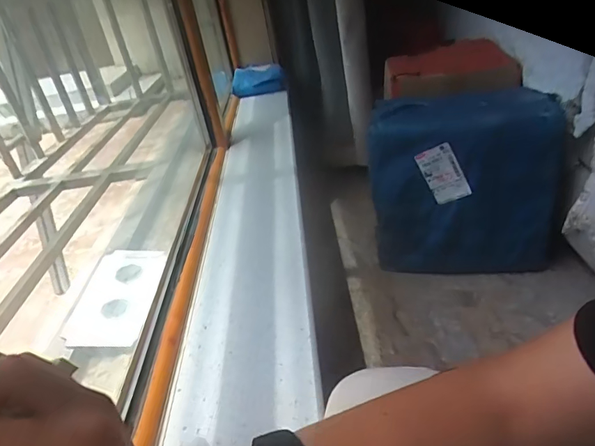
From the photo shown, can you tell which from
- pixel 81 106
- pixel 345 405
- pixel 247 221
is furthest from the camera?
pixel 81 106

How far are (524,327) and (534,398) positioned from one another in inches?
28.33

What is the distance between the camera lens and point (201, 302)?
57.7 centimetres

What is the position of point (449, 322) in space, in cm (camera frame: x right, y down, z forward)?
(32.0, 20.9, 93.0)

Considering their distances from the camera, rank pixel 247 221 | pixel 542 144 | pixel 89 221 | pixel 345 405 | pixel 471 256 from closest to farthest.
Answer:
pixel 345 405 < pixel 247 221 < pixel 542 144 < pixel 471 256 < pixel 89 221

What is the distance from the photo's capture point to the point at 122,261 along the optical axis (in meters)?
0.65

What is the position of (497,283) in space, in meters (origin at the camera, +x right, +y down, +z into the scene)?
(0.457, 0.138, 1.007)

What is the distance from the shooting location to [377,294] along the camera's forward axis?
1041 millimetres

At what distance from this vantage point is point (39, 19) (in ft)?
3.79

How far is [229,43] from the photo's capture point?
1.50 m

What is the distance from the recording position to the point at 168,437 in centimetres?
41.1

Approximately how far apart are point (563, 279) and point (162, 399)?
2.974 ft

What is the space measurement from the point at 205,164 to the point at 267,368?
1.842 ft

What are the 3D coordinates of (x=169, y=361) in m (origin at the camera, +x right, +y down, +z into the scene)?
(-0.140, 0.151, 0.482)

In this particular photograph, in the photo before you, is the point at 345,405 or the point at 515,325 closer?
the point at 345,405

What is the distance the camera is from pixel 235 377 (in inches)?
18.19

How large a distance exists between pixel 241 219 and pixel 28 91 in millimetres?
968

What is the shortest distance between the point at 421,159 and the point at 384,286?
32.0 cm

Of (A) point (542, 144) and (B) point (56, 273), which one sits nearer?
(A) point (542, 144)

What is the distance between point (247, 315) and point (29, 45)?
43.92 inches

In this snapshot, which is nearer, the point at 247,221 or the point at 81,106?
the point at 247,221

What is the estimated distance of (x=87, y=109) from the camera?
4.626 ft

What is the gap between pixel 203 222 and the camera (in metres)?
0.72
